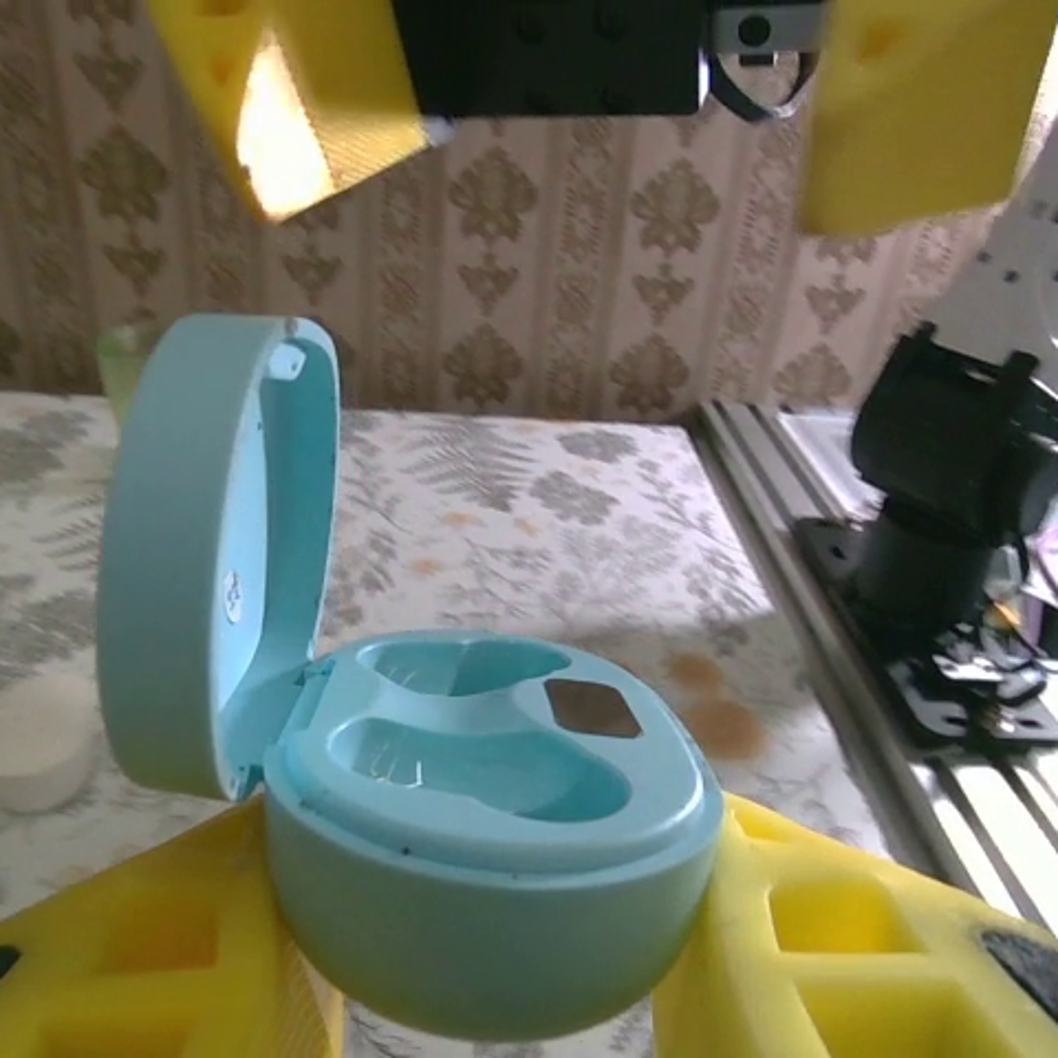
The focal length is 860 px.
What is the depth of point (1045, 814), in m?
0.356
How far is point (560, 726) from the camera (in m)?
0.078
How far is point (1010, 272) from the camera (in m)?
0.370
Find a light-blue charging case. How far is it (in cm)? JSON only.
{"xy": [490, 869], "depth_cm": 5.9}
